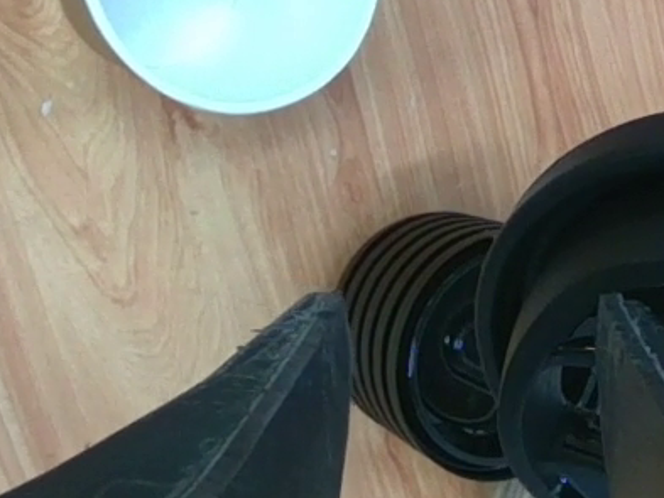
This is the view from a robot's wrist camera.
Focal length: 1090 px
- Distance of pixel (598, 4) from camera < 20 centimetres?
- no
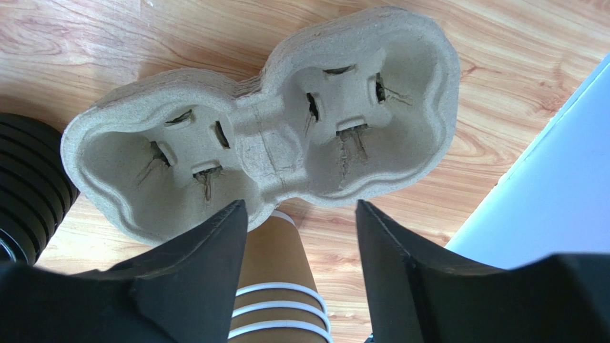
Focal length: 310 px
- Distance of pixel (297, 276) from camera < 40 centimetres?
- yes
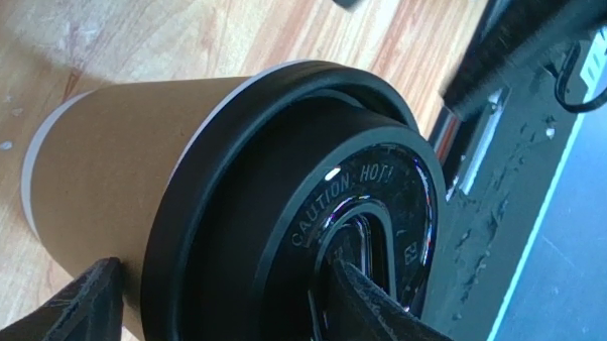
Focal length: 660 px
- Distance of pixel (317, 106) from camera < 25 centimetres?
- yes
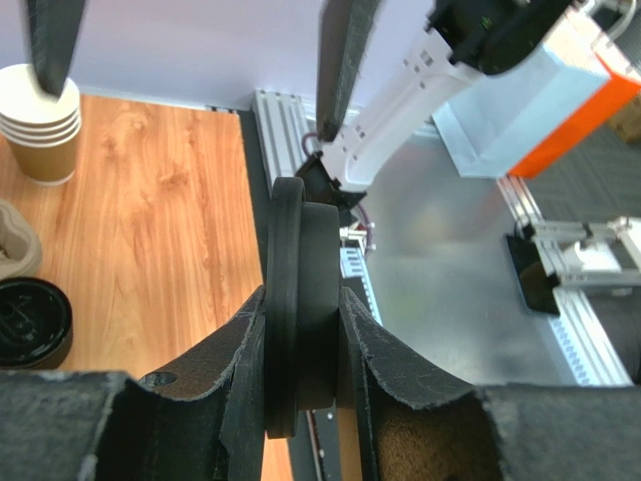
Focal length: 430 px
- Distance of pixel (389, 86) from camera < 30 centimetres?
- no
